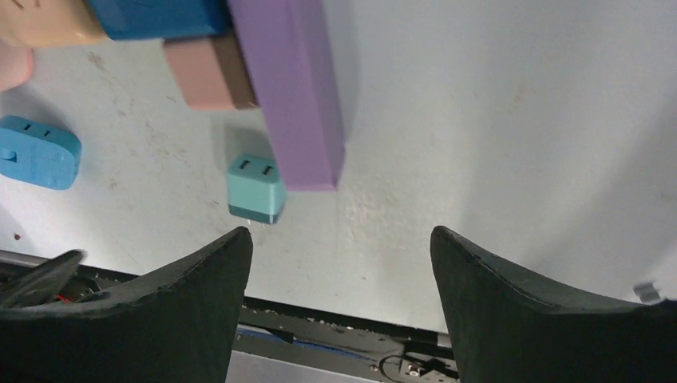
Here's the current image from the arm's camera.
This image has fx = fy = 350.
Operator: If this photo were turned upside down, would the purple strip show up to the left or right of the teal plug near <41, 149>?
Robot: Left.
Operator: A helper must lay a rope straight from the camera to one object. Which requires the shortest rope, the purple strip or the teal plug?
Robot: The purple strip.
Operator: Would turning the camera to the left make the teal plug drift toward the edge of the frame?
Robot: No.
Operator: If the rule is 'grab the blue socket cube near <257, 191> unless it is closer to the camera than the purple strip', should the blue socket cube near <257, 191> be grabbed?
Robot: Yes.
